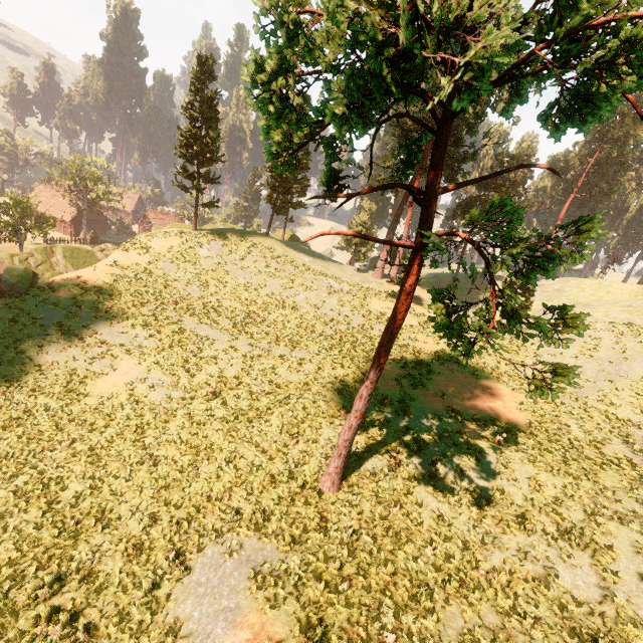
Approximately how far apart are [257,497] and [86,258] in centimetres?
2711

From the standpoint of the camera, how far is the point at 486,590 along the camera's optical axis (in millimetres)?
9758

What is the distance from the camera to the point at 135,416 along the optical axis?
54.4ft

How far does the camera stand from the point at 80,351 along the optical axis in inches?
782

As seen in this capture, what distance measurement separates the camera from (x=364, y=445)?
15273mm

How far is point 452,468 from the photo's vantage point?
45.8 feet

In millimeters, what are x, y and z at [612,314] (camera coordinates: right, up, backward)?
(36527, 820, -40375)

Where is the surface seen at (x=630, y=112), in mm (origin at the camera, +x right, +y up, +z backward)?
(53722, 36426, -55906)

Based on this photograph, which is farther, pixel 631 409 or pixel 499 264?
pixel 631 409

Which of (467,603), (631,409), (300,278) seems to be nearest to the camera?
(467,603)

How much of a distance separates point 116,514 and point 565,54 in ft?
59.3

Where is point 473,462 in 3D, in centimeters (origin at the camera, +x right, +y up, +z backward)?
(668, -619, -1411)

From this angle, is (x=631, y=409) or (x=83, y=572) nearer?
(x=83, y=572)

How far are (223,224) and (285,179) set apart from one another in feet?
37.2

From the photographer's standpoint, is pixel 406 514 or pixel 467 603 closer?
pixel 467 603

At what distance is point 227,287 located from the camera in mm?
32000

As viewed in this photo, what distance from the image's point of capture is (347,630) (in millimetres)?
8219

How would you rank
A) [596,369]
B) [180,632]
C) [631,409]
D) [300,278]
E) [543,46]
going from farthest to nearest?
[300,278] → [596,369] → [631,409] → [180,632] → [543,46]

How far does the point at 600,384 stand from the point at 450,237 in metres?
36.4

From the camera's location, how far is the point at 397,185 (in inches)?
321

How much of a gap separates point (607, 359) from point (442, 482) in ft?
59.8

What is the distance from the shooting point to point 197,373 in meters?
19.2

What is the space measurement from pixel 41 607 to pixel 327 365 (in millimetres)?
14911
